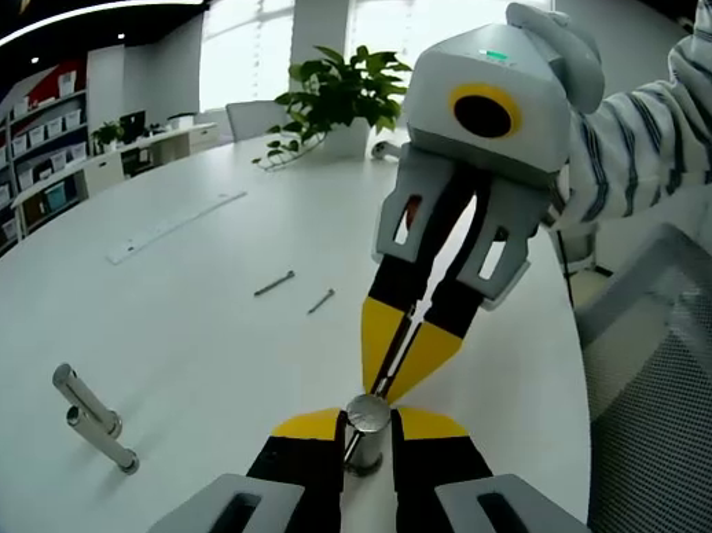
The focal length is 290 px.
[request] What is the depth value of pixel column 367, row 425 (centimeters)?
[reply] 11.4 centimeters, roughly.
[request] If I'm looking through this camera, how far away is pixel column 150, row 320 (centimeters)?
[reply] About 23.6 centimeters from the camera.
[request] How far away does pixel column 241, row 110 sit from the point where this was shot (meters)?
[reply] About 1.194 meters from the camera.
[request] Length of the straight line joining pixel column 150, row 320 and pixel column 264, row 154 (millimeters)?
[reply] About 781 millimeters apart.
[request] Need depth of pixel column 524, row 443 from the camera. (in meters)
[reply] It's 0.154 meters away.
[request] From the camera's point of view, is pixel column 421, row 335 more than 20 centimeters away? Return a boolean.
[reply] False
